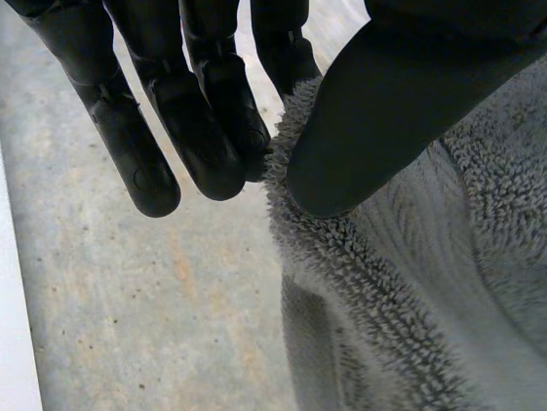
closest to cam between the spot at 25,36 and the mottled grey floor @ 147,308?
The mottled grey floor @ 147,308
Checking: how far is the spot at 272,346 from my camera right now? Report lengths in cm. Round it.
About 50 cm
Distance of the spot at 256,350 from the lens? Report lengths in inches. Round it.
About 19 in
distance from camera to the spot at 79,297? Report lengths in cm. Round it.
About 52 cm
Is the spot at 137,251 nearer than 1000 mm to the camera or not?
Yes
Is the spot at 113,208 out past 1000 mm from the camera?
No
